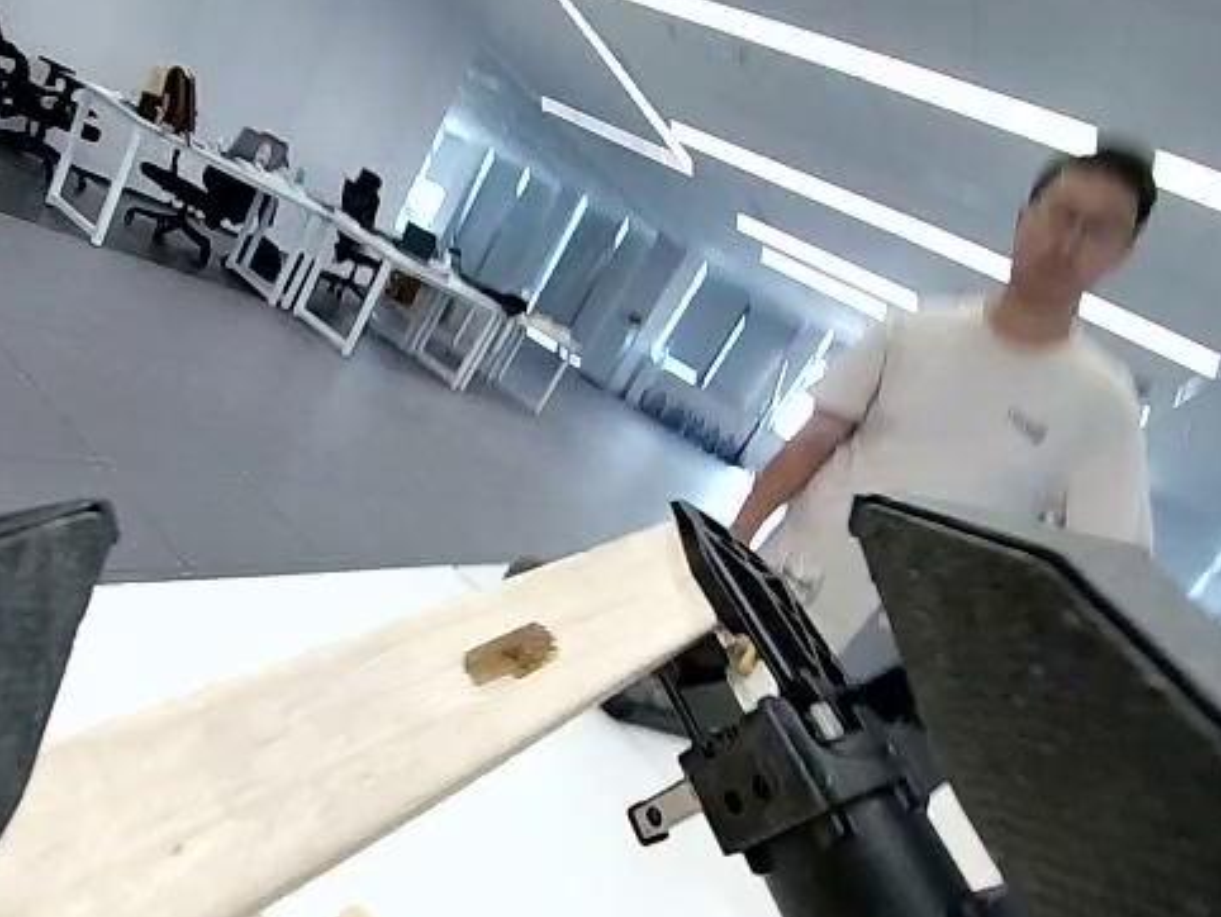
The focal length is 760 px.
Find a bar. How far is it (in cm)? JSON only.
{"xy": [340, 751], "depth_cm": 14.9}
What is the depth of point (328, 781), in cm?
14.4
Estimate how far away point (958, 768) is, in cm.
7.5
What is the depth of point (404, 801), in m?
0.148
